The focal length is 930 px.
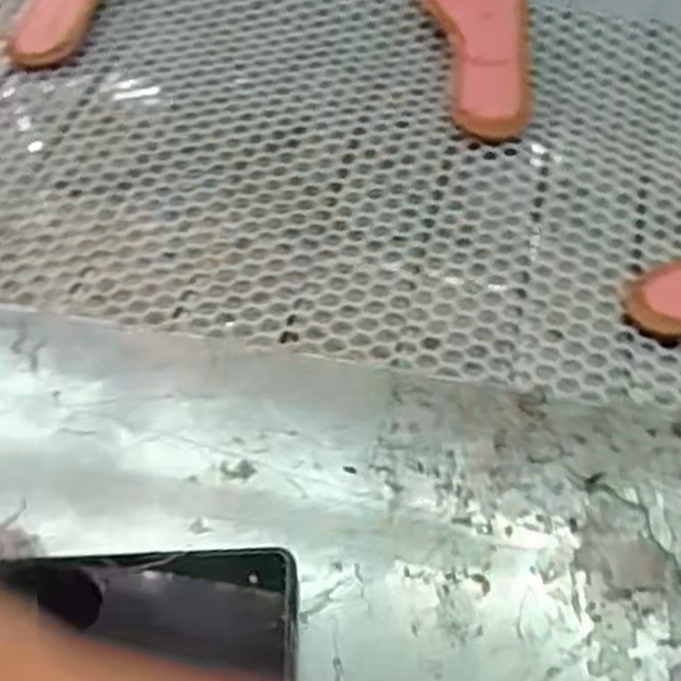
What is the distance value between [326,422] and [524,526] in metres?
0.110

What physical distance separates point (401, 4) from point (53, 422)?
45.2 cm

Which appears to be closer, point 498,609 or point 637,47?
point 498,609

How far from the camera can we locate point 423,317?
543 millimetres

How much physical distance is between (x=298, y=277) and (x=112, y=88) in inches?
9.18

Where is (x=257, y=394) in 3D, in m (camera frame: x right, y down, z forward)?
(-0.042, 0.028, 0.475)

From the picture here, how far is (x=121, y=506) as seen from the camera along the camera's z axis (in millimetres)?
438

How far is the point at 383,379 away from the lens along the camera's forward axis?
0.470m

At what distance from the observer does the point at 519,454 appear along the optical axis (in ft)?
1.458

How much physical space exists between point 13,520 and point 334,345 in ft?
0.641

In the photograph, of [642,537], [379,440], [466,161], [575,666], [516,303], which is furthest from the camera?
[466,161]

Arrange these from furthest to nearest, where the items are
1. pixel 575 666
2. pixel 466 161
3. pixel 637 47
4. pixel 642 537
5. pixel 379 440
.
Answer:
pixel 637 47 → pixel 466 161 → pixel 379 440 → pixel 642 537 → pixel 575 666

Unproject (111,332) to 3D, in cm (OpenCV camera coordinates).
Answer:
(-11.9, -0.3, 50.1)

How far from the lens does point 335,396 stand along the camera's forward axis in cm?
46.9

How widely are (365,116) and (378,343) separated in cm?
21.7

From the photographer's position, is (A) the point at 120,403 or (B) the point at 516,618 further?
(A) the point at 120,403

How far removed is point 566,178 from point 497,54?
0.371ft

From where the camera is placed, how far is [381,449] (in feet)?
1.479

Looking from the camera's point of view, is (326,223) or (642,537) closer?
(642,537)

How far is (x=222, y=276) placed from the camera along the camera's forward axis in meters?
0.571

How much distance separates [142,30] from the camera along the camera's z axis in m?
0.750

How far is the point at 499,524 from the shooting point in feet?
1.385

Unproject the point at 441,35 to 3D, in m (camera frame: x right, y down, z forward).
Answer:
(0.077, -0.223, 0.730)
